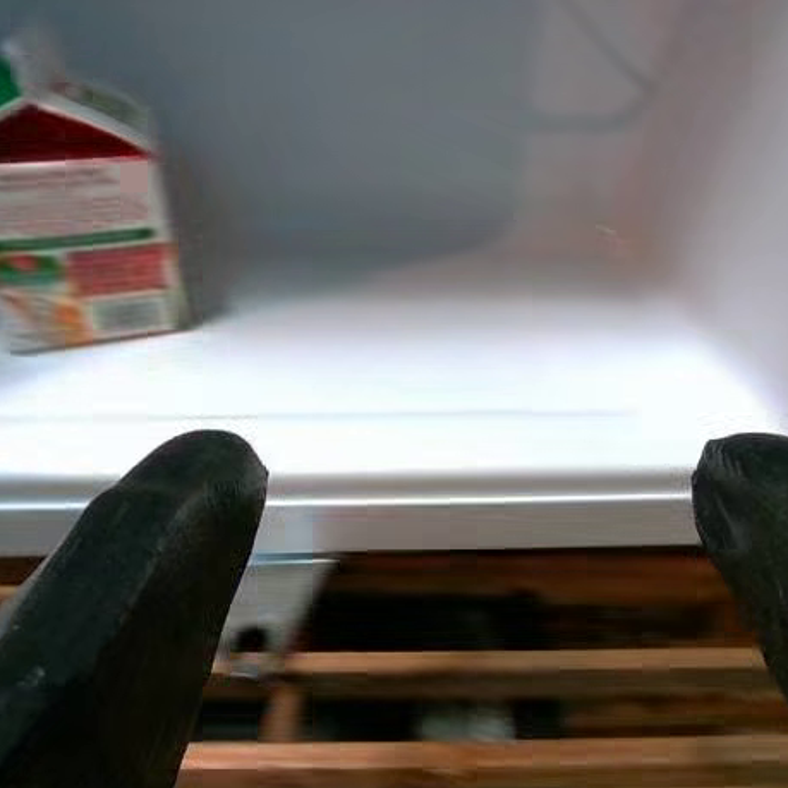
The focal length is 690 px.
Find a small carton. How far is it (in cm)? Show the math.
Location: (59, 213)
Edges: (19, 48), (86, 344)
Span in the image = sqrt((86 - 19)^2 + (344 - 48)^2) = 303 px
Real span ≈ 10.5 cm
Distance from the camera = focal length * real span / span in the image = 690 * 10.5 / 303 = 23.9 cm
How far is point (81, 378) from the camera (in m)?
0.256
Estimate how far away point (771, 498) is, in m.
0.080
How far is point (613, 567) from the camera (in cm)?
23.7
